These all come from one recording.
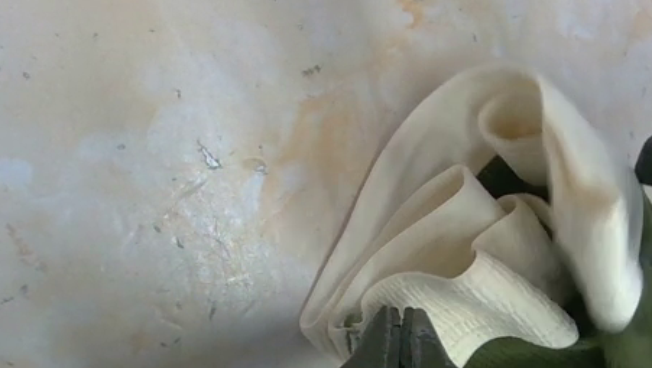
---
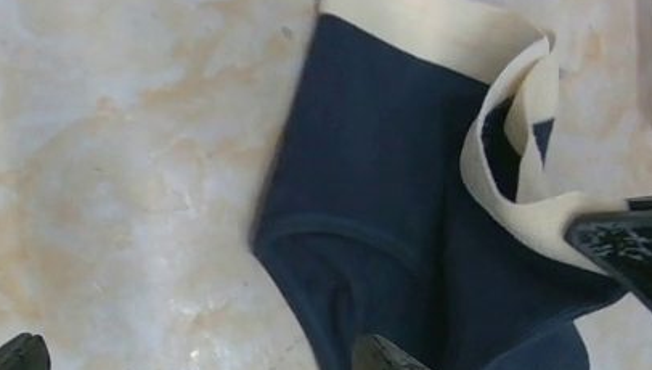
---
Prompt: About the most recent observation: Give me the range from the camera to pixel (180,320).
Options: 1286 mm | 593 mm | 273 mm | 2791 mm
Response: 273 mm

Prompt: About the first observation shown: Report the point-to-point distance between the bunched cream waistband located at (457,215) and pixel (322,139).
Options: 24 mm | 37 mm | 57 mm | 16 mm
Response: 37 mm

